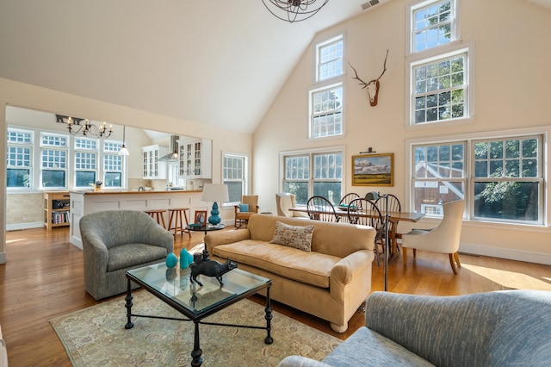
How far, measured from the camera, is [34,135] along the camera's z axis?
6.71 m

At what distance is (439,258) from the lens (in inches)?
160

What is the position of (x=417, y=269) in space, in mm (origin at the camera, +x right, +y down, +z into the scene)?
(2044, 1236, 3510)

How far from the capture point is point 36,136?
22.1 ft

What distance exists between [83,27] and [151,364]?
4.51 metres

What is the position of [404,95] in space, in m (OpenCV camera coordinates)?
(2.56, -1.76, 4.84)

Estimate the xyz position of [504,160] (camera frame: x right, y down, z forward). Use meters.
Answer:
(3.81, -0.38, 4.05)

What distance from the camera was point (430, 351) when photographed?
1.12m

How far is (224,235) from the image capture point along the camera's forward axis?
3184mm

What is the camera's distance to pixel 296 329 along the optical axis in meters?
2.06

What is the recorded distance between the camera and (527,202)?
12.8 feet

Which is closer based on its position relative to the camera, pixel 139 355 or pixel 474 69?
pixel 139 355

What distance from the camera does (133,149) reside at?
349 inches

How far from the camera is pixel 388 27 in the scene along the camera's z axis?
5.02m

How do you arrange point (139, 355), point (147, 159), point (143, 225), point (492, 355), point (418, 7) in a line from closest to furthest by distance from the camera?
1. point (492, 355)
2. point (139, 355)
3. point (143, 225)
4. point (418, 7)
5. point (147, 159)

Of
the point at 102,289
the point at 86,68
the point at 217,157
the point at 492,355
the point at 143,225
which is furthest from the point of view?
the point at 217,157

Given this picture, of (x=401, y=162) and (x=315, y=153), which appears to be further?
(x=315, y=153)

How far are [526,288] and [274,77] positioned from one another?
6032 millimetres

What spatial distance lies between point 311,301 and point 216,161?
16.8 feet

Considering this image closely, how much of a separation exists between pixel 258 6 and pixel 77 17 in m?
2.91

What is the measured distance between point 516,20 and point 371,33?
232 cm

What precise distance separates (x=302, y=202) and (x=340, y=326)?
457cm

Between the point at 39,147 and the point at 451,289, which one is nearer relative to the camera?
the point at 451,289
